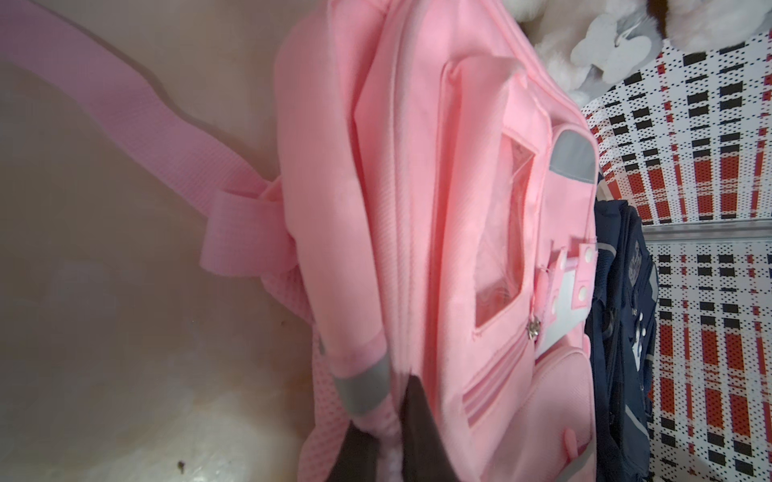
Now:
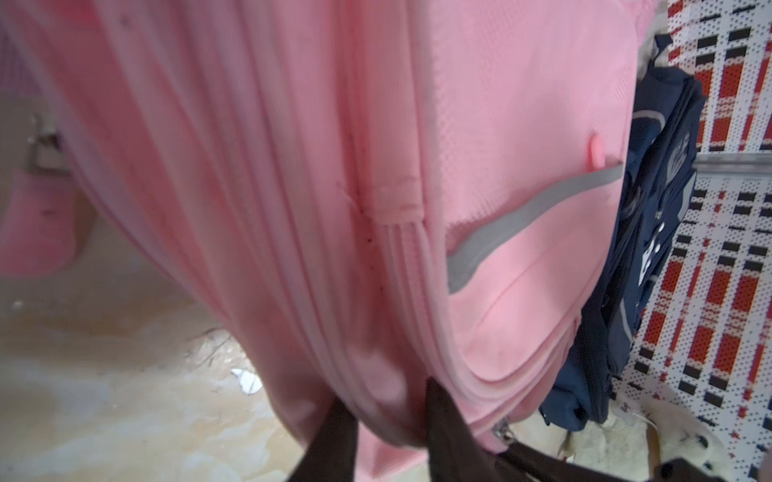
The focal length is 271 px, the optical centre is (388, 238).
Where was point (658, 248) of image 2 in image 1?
[644, 332]
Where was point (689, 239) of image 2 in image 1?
[669, 302]
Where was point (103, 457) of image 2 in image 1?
out of view
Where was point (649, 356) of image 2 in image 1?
[671, 426]
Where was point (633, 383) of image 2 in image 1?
[665, 459]
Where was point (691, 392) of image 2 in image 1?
[722, 462]
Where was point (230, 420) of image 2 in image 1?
out of view
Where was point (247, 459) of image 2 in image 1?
out of view
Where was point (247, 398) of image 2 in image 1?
out of view
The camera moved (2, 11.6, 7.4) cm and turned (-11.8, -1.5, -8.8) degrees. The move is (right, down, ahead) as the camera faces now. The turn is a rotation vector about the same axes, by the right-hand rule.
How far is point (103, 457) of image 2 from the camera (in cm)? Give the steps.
Match in image 1: out of view, so can't triangulate
Depth by eye ≈ 9.3 cm
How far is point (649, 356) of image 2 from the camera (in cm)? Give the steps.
Match in image 1: (671, 426)
Lens distortion: small, but non-square pixels can throw off triangulation
Depth by eye ≈ 58.9 cm
